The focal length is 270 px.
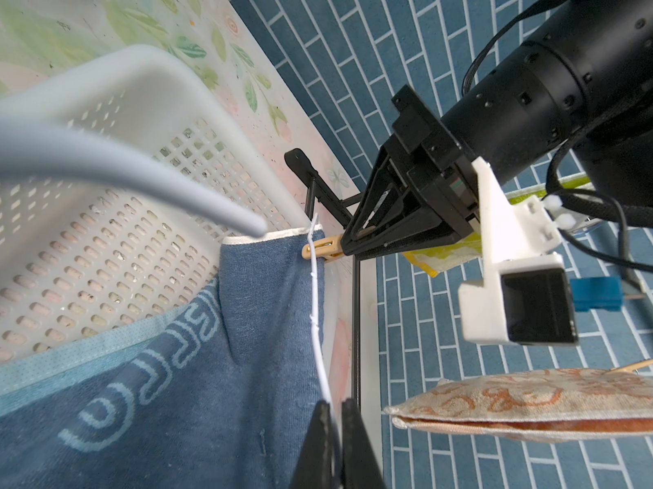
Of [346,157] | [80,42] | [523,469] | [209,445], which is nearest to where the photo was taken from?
[209,445]

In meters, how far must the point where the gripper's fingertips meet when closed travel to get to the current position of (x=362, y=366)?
0.518

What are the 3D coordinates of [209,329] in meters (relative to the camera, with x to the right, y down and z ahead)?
(-0.116, 0.079, 0.272)

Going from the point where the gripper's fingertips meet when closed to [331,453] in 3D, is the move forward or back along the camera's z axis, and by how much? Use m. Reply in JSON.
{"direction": "back", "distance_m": 0.023}

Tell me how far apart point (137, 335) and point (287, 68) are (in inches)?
22.22

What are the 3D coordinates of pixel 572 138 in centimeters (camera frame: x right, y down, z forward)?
(13.7, -5.5, 15.3)

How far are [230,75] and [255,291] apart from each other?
32.9 cm

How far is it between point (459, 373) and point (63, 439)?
62.5 cm

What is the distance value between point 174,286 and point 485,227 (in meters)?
0.264

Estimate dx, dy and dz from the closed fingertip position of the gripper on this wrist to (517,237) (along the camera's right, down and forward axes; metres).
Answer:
(0.107, -0.057, 0.061)

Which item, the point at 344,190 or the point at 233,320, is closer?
the point at 233,320

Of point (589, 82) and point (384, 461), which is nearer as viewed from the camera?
point (589, 82)

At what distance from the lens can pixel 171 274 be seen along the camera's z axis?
266mm

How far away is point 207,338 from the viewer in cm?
26.6

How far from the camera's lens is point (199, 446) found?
0.747ft

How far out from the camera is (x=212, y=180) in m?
0.262

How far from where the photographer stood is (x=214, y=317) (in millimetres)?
279

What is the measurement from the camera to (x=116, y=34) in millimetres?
283

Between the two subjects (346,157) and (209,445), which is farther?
(346,157)

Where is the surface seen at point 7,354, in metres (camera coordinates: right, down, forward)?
(-0.194, 0.062, 0.168)

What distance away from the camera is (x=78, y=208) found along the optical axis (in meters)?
0.218

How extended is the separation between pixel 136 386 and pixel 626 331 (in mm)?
721

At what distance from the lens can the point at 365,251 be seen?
0.227 meters

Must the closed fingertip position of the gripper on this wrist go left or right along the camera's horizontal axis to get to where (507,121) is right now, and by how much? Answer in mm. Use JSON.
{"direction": "right", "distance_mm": 100}

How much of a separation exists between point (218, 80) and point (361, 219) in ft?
1.069

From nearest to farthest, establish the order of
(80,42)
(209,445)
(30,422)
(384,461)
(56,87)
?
(56,87) < (30,422) < (209,445) < (80,42) < (384,461)

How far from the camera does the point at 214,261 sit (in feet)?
1.013
